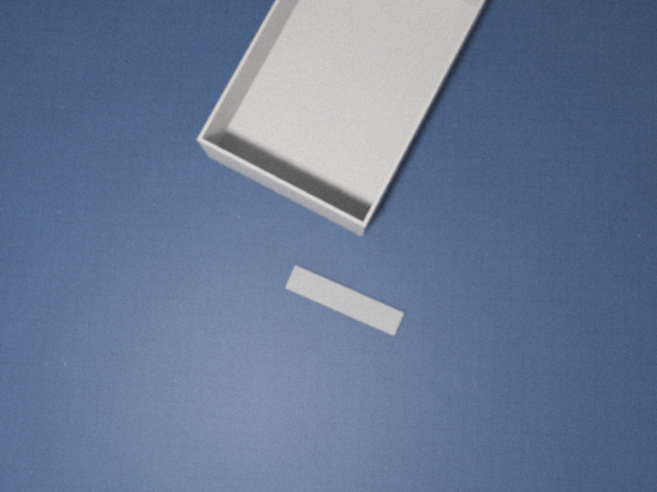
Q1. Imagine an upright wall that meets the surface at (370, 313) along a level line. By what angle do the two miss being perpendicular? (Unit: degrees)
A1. 0

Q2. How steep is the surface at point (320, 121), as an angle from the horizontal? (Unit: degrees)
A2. 0

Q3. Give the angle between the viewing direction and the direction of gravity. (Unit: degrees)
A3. 7

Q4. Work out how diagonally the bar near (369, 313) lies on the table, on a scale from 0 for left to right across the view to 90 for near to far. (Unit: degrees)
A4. 24

